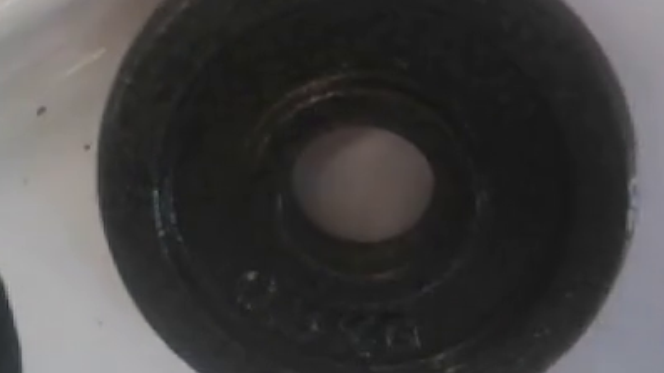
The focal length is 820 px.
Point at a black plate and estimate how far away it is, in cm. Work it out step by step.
Pixel: (216, 186)
Endpoints: (99, 174), (633, 174)
Span in the image = 633 - 99 = 534 px
Physical span ~ 9.0 cm
Depth = focal length * physical span / span in the image = 820 * 9.0 / 534 = 13.8 cm
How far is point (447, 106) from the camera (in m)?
0.139
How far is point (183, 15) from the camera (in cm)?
13.4
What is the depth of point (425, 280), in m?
0.145
